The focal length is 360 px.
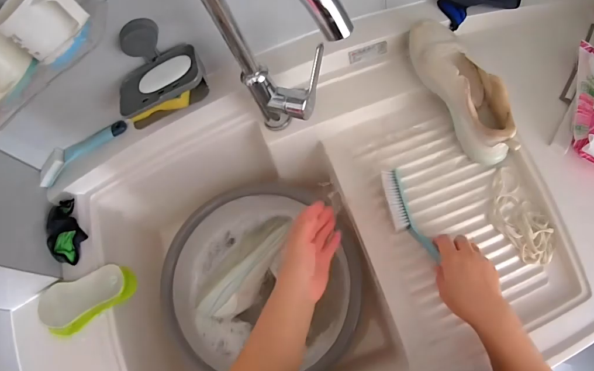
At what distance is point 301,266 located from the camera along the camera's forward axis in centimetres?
42.3

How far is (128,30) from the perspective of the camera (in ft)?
1.41

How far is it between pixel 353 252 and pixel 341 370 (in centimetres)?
19.9

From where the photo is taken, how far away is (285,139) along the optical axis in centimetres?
60.0

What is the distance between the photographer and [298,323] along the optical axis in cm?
39.4

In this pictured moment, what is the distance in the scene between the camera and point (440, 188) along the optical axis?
1.650 ft

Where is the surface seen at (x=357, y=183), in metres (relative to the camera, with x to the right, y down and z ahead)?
(0.091, -0.004, 0.536)

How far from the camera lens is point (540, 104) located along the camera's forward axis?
0.50 m

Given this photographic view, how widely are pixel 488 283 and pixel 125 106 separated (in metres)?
0.54

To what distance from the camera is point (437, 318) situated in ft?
1.44

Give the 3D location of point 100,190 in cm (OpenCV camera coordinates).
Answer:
(-39.5, -0.4, 64.8)

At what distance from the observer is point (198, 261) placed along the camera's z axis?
0.70m

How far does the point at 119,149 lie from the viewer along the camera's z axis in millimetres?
620

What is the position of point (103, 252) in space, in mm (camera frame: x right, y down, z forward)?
(-365, 110, 597)

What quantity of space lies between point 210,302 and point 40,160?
1.501 ft
